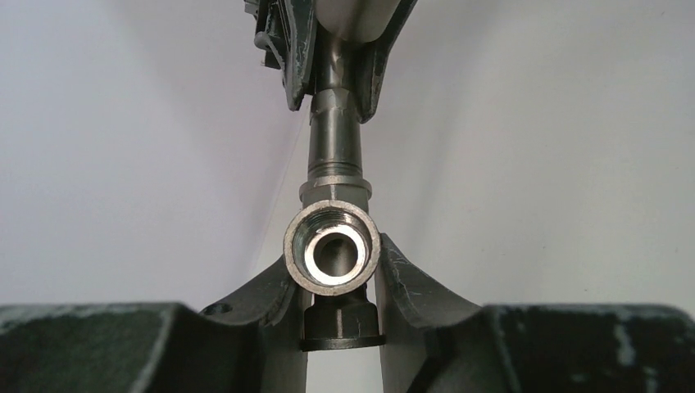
Query: Which one is more in the foreground, the surface at (233,268) or the surface at (661,83)?
Result: the surface at (661,83)
Query: Which one is more in the foreground, the surface at (670,83) or the surface at (395,83)?
Result: the surface at (670,83)
Query: Which one is more in the foreground, the surface at (547,295) or the surface at (193,243)?
Result: the surface at (547,295)
Query: Report the depth value at the surface at (511,49).
Result: 15.0 inches
Query: Not the pixel distance, the real one: how far is the surface at (233,268) from the surface at (193,243)?
Result: 4.0 inches
